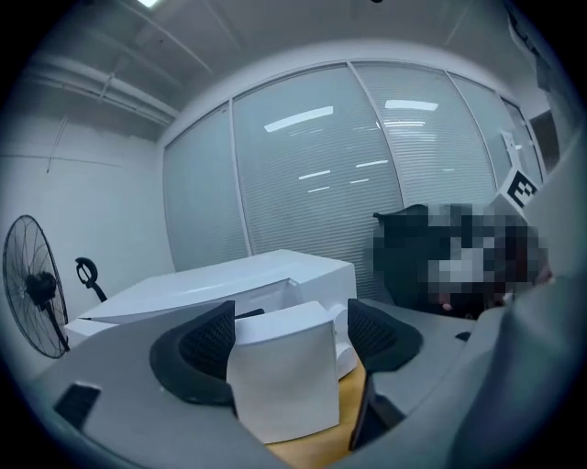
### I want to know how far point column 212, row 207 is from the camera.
That's 40.6 in.

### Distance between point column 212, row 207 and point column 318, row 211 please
I'd say 33.3 in.

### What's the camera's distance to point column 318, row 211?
About 33.6 in.

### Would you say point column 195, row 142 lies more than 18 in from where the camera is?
Yes

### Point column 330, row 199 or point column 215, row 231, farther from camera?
I think point column 215, row 231.

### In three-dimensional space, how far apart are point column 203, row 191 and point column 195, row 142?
I get 22.1 in.

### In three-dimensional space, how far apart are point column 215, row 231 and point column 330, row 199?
My estimate is 35.7 in.

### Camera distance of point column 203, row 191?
The depth is 41.1 in.

